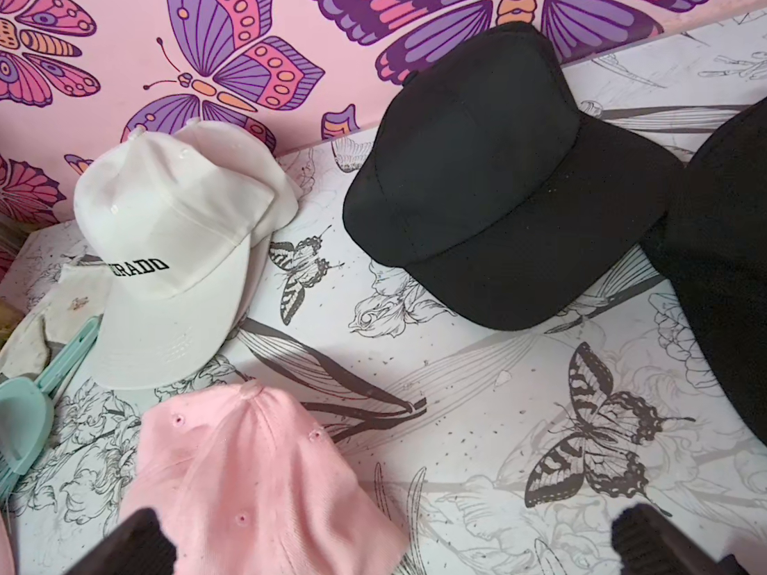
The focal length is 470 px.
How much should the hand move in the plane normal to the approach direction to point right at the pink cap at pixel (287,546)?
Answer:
0.051 m to the left / 0.127 m down
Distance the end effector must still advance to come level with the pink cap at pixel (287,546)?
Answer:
About 0.085 m
